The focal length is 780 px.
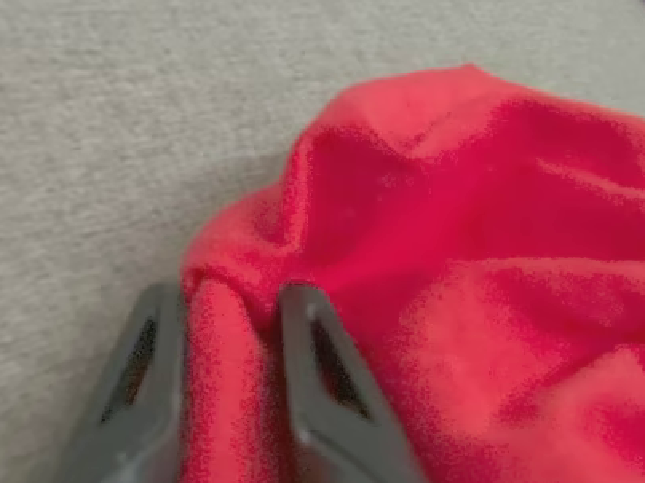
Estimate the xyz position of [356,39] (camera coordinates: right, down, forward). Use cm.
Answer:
(0.9, -5.2, 20.3)

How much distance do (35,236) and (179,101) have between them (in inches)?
1.81

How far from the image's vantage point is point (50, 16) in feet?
0.458

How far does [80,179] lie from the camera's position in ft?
0.414

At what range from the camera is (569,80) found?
273 millimetres

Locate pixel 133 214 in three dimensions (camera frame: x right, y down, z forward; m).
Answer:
(-0.032, -0.005, 0.129)

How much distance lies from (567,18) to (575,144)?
19.8 cm

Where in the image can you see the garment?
(589, 279)

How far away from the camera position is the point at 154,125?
14.3 cm

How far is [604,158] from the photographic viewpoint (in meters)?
0.132

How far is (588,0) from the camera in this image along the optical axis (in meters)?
0.338

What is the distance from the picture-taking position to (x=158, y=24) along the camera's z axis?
15.7 cm

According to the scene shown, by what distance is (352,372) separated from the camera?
0.291 ft
